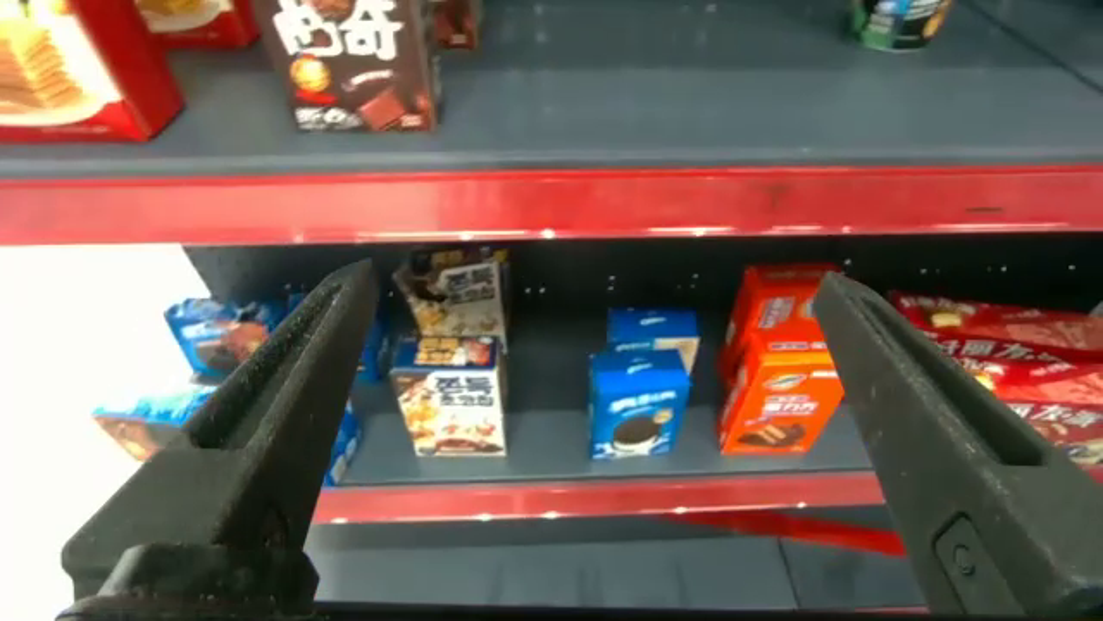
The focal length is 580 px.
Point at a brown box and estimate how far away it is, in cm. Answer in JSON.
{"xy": [350, 45], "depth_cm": 32.4}
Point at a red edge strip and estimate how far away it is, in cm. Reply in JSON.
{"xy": [871, 199], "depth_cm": 34.9}
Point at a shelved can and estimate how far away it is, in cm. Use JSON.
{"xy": [893, 31], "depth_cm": 44.0}
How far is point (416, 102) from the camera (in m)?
0.347
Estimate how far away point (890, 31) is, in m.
0.441
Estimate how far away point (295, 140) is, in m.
0.357
